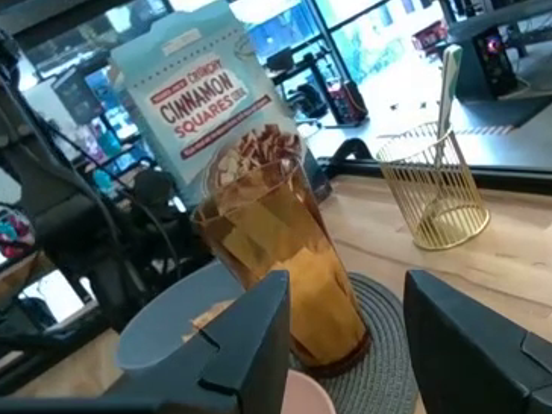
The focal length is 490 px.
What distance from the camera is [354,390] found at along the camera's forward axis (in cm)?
34.5

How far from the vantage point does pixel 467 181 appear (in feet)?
1.519

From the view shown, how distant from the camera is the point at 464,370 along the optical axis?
0.074 meters

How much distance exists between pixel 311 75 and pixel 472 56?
4.369 ft

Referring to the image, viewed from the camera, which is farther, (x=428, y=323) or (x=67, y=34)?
(x=67, y=34)

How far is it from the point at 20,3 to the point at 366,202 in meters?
3.924

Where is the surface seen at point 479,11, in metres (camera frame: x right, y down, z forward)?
(1.308, -1.248, 3.068)

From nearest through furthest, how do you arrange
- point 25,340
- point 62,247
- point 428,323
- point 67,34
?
point 428,323, point 62,247, point 25,340, point 67,34

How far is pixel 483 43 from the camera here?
3061 mm

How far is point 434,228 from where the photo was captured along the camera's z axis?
47.2 cm

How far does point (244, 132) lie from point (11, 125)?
10.82 inches

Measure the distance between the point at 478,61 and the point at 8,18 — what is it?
3326 millimetres

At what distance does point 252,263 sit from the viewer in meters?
0.341

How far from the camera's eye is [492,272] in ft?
1.287

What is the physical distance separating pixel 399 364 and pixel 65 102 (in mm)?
3849

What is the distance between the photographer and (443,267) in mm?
433

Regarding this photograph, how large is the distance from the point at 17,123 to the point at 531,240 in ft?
1.652

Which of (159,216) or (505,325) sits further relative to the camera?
(159,216)

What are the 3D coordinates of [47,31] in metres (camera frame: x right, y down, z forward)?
(-1.678, -1.300, 3.773)

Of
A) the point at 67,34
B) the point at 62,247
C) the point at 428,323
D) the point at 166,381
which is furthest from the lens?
the point at 67,34

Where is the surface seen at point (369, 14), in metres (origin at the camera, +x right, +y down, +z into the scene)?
(0.768, -1.565, 3.983)

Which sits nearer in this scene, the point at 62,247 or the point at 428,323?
the point at 428,323

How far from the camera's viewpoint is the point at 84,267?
527 mm
